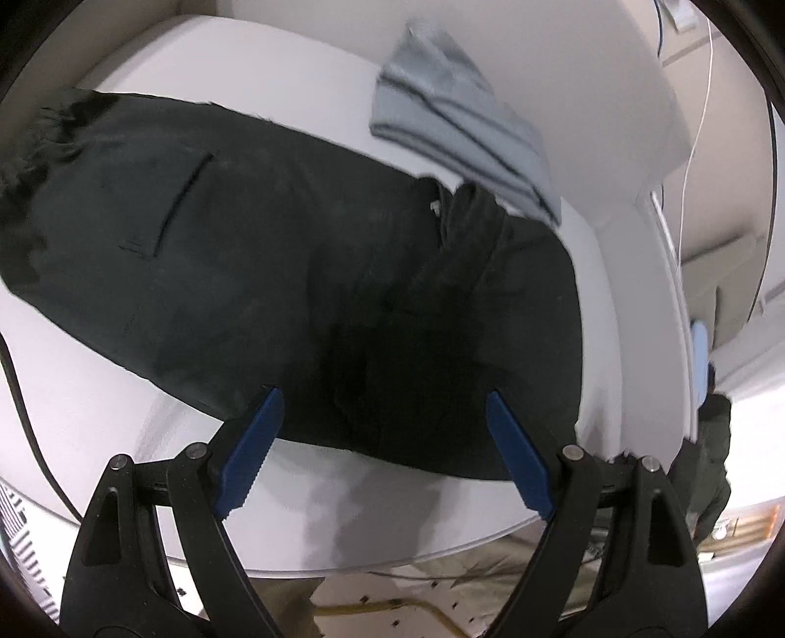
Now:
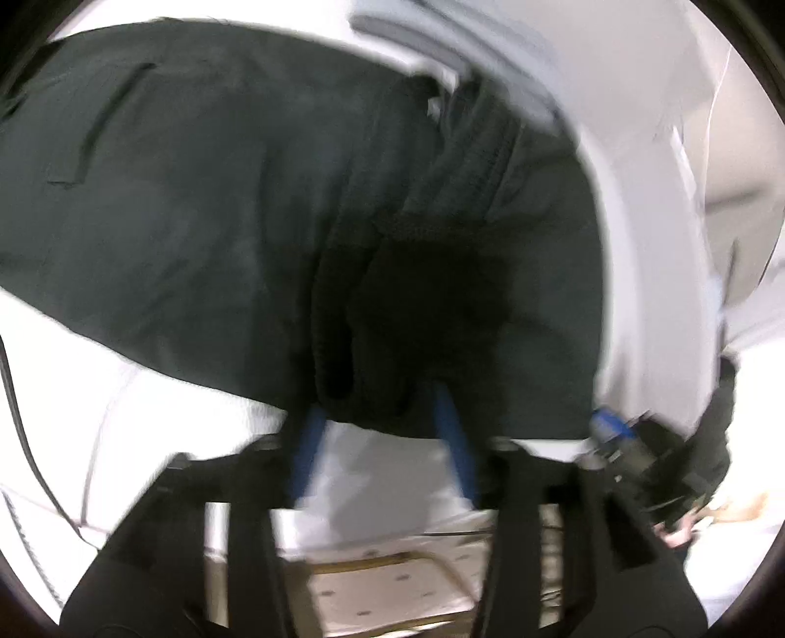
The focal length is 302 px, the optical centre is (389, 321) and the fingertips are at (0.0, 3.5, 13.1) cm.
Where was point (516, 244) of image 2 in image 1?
[498, 316]
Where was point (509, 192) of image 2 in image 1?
[492, 275]
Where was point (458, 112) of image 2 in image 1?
[455, 216]
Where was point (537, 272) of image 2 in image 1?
[518, 339]
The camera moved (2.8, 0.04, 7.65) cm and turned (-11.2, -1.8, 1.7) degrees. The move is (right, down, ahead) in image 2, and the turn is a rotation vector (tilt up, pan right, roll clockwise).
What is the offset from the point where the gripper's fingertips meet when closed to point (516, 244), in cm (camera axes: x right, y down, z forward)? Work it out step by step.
In image 1: (498, 316)
Lens distortion: too large to triangulate
Estimated depth ≈ 21.4 cm
Right of the camera ≈ 9.8 cm
Down from the camera ≈ -5.9 cm
From the fingertips = (right, down, depth) - fingertips = (9.8, -5.9, 21.4) - (0.0, 3.5, 13.1) = (9.8, -9.4, 8.3) cm
Is that point where the fingertips would close? no
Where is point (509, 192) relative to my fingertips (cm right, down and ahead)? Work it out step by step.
In image 1: (492, 275)
Lens distortion: too large to triangulate
Estimated depth ≈ 21.3 cm
Right of the camera ≈ 9.6 cm
Down from the camera ≈ -10.3 cm
From the fingertips = (right, down, depth) - fingertips = (9.6, -10.3, 21.3) - (0.0, 3.5, 13.1) = (9.6, -13.8, 8.2) cm
Is that point where the fingertips would close? no
